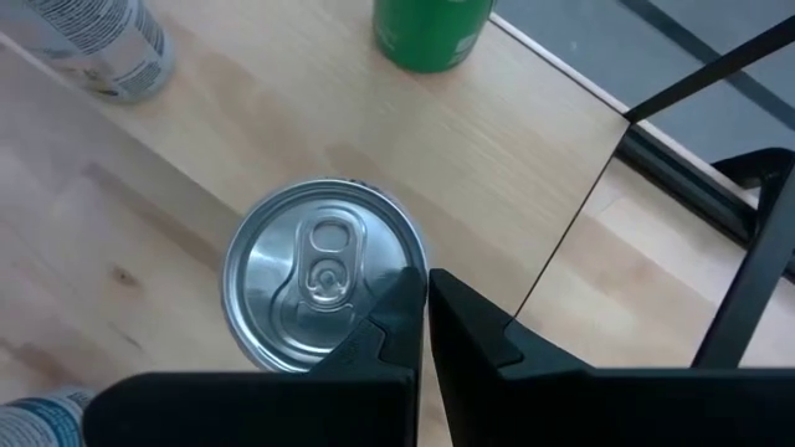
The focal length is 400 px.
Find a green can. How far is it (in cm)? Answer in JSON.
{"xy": [429, 30], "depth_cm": 20.2}
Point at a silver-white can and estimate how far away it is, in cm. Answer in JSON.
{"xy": [40, 420], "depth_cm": 20.2}
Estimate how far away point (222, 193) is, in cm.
22.8
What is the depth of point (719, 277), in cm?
30.3
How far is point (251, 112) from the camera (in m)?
0.24
